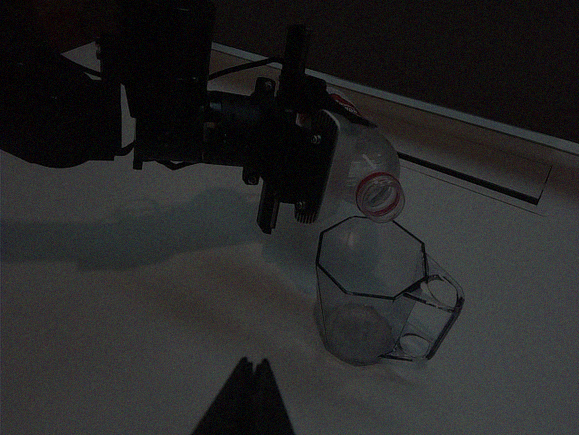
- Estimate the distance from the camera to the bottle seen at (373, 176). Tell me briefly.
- Its depth is about 0.272 meters.
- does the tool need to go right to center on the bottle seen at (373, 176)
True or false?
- True.
